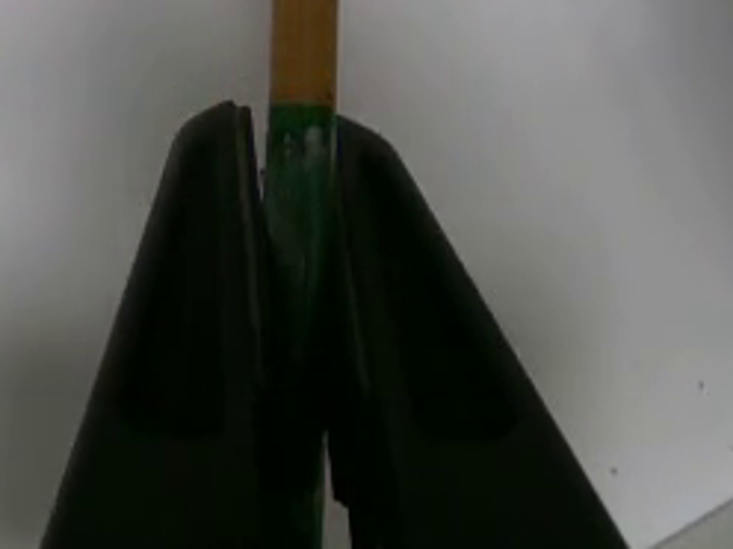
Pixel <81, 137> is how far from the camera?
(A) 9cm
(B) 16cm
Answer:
B
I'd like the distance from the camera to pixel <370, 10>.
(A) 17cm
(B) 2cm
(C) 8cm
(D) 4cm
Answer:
A
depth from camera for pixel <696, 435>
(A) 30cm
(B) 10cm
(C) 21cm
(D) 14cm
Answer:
C
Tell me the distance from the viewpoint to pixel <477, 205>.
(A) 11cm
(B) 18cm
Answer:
B
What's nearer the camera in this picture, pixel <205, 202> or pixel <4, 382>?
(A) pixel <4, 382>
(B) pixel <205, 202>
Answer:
B
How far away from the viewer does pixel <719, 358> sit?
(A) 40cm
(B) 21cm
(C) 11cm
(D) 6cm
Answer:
B
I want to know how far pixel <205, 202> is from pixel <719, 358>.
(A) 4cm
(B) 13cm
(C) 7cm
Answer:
B
